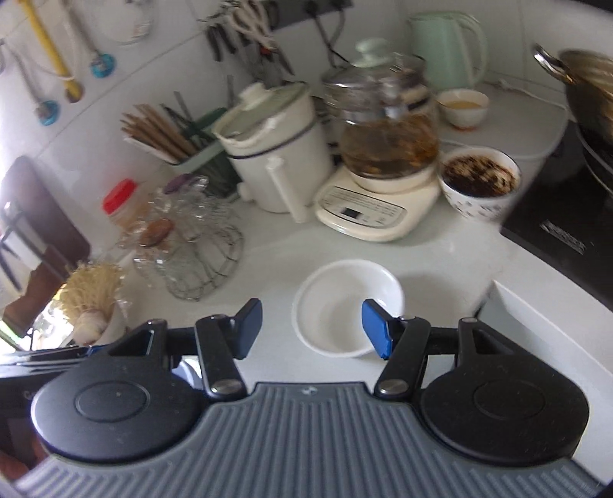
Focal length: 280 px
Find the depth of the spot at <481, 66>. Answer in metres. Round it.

Around 0.48 m

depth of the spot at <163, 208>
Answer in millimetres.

Around 437 mm

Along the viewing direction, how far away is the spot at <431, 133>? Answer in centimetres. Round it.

Around 34 cm

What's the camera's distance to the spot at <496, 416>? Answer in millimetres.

Around 39 mm

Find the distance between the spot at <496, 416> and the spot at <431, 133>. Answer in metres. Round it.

Around 0.37 m

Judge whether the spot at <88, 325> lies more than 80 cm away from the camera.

No

